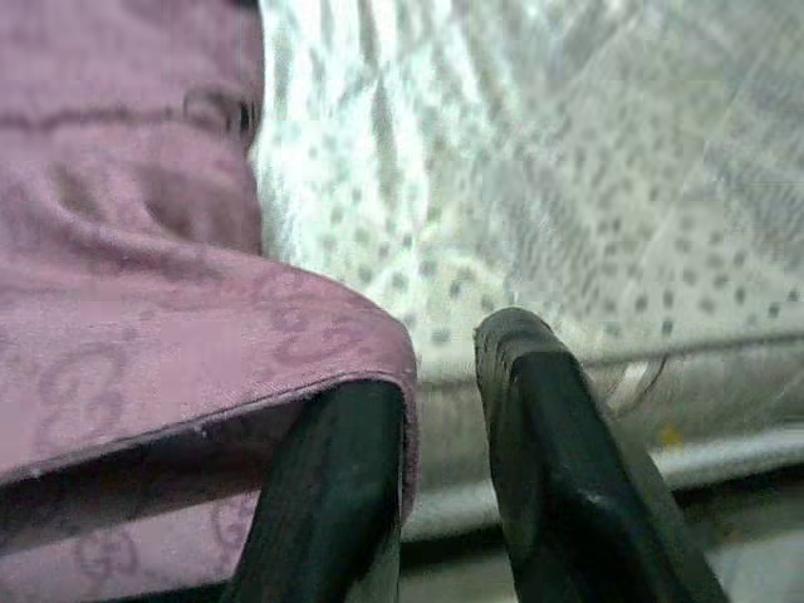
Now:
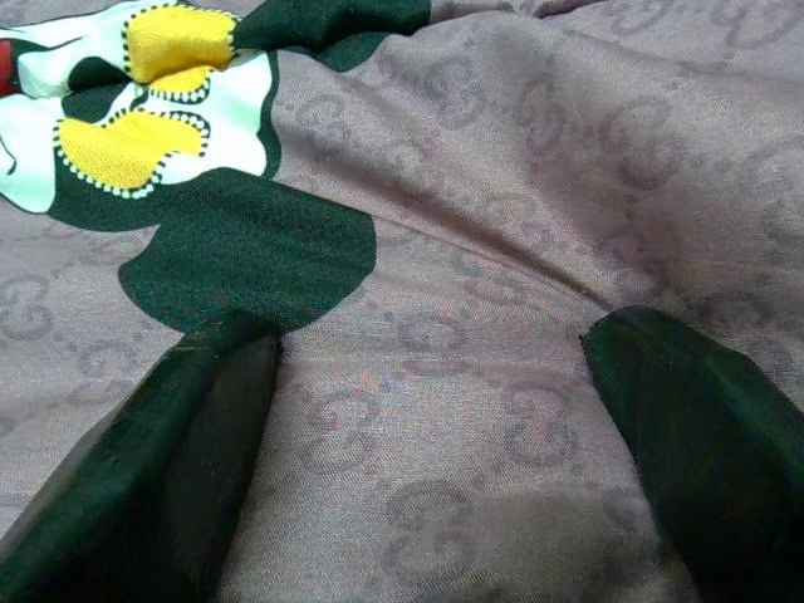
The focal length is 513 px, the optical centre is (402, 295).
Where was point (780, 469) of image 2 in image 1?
on the gripper
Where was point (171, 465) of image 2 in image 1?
on the gripper
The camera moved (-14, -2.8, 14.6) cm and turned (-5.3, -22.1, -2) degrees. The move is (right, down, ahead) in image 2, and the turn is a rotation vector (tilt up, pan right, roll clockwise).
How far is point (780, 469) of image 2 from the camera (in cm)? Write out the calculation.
Match in image 1: it moves with the camera, so can't triangulate
Depth ≈ 5.7 cm
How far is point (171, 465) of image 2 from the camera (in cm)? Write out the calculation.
Match in image 1: it moves with the camera, so can't triangulate
Depth ≈ 5.8 cm
